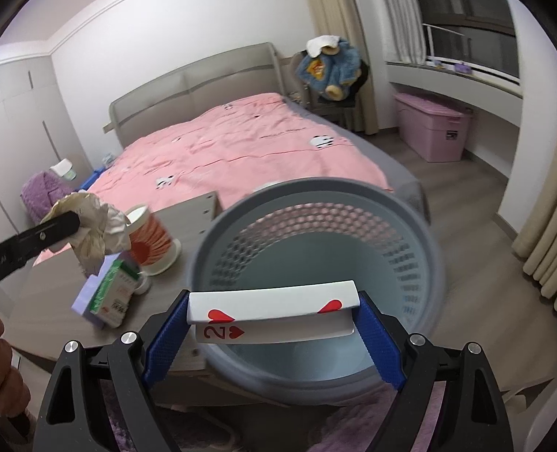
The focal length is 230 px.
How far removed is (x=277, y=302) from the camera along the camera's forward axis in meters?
0.102

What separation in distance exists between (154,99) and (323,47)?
5.660 feet

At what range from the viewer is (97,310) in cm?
18.3

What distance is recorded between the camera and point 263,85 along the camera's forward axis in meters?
1.953

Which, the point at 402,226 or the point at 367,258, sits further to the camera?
the point at 367,258

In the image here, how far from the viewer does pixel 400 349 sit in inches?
2.50

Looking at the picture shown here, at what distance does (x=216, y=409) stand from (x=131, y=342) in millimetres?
790

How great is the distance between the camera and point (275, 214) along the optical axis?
1.058 feet

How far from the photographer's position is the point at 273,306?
0.331 ft

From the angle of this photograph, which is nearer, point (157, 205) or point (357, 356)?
point (357, 356)

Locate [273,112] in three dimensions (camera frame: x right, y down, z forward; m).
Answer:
(-0.031, -0.727, 1.306)

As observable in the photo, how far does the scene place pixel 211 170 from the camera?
597 mm

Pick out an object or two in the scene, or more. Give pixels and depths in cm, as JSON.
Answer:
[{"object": "bent playing card", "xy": [273, 299], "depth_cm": 10.3}, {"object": "basket", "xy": [310, 251], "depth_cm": 36.7}, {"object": "green-white box", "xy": [114, 292], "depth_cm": 20.9}]

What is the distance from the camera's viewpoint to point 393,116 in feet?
6.113

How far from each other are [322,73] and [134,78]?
77.82 inches

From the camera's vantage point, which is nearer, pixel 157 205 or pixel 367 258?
pixel 367 258

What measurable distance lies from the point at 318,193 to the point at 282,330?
0.229 m

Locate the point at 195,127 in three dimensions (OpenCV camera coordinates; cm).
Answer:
(-61.7, -75.1, 150.1)
